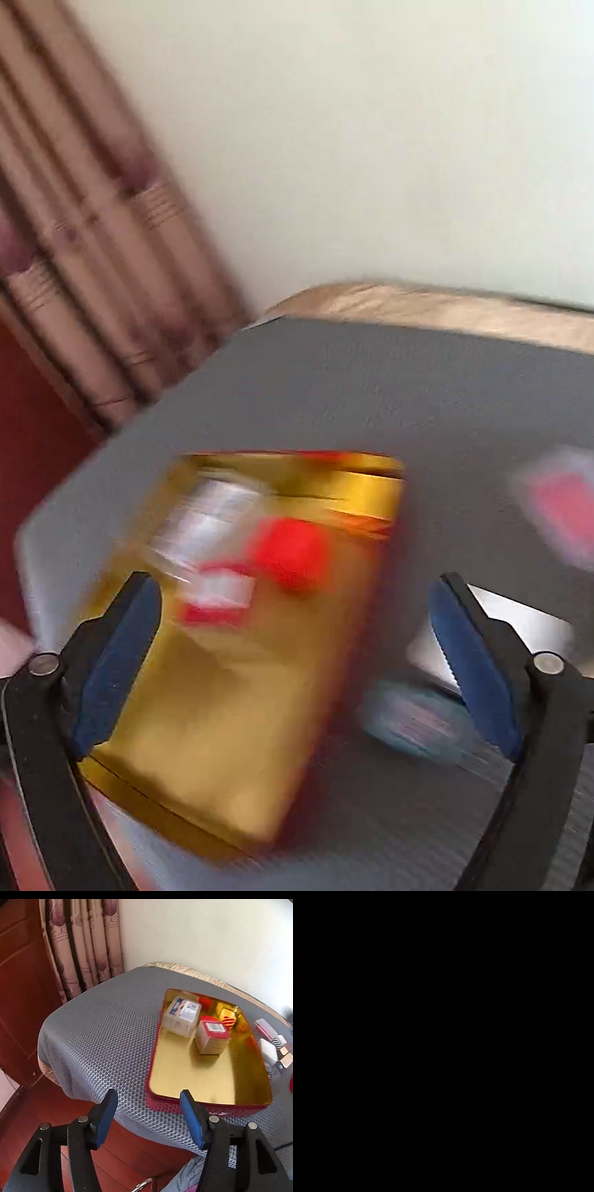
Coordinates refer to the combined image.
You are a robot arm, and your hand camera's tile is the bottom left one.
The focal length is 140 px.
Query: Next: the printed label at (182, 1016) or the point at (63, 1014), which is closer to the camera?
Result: The printed label at (182, 1016) is nearer the lens.
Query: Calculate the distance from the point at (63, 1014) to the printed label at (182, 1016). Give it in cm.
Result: They're about 31.3 cm apart.
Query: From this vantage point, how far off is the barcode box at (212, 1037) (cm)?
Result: Close to 21.1 cm.
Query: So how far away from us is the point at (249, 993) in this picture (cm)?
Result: 45.5 cm or so.
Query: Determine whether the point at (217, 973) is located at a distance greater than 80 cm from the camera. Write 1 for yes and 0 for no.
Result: 0
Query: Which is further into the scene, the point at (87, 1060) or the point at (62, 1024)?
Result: The point at (62, 1024) is further away.
